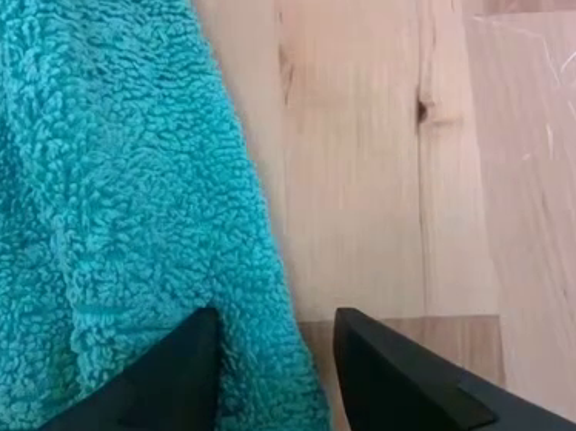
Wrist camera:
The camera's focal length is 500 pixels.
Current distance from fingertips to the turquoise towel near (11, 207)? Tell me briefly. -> Around 0.066 m, I'd say.
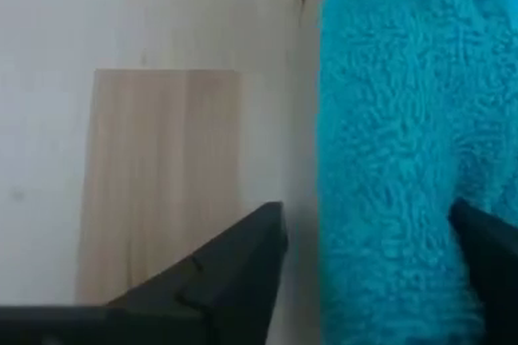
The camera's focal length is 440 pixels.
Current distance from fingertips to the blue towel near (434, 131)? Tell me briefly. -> Around 0.029 m, I'd say.
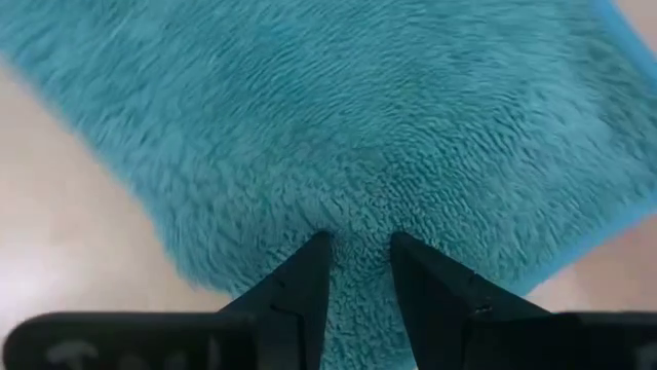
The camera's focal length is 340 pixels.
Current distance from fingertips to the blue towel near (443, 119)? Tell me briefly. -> Around 0.047 m, I'd say.
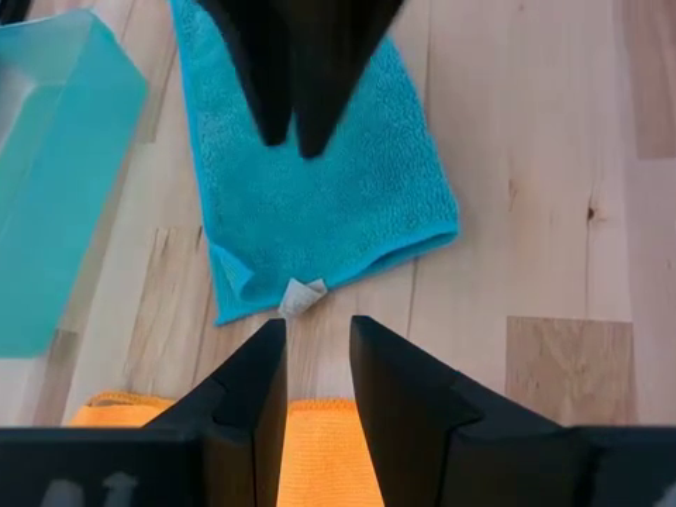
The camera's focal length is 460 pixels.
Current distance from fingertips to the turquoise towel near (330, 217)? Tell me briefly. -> Around 0.164 m, I'd say.
